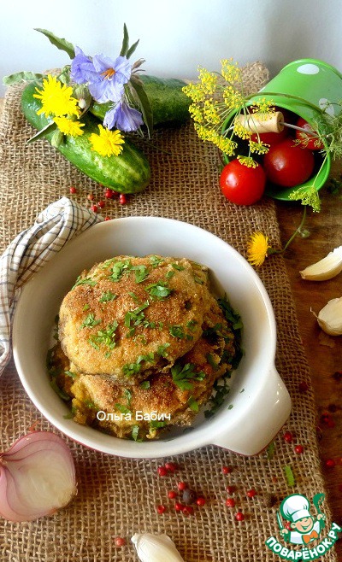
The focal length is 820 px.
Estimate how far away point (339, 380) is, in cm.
51.5
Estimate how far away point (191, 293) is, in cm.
44.3
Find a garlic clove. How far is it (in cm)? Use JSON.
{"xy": [156, 548], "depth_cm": 45.1}
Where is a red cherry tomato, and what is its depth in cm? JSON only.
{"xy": [288, 164], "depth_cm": 54.1}
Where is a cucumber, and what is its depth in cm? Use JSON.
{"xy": [88, 159], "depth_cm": 53.4}
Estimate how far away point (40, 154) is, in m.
0.565
